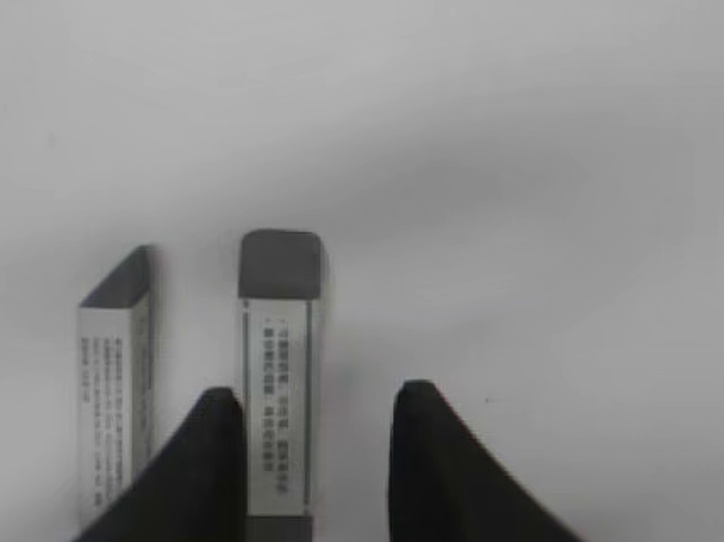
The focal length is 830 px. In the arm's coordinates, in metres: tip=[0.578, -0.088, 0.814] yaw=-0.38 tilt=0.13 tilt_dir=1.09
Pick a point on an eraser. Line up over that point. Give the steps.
Eraser: pixel (278, 258)
Going straight down, the gripper lands at: (314, 354)
Offset right in the picture: about -0.006 m
Offset up in the picture: about 0.017 m
Picture right, in the arm's axes = (cos(yaw), sin(yaw)) = (cos(-0.38), sin(-0.38)) = (0.929, -0.371)
Picture up, in the arm's axes = (-sin(yaw), cos(yaw)) = (0.371, 0.929)
Move = offset right * picture right + offset up * picture up = -0.006 * (0.929, -0.371) + 0.017 * (0.371, 0.929) = (0.001, 0.018) m
New position = tip + move = (0.578, -0.088) + (0.001, 0.018) = (0.579, -0.070) m
Length of the move = sqrt(0.001^2 + 0.018^2) = 0.018 m
Lined up before the move (within 0.02 m)? 0.018 < 0.02, so yes
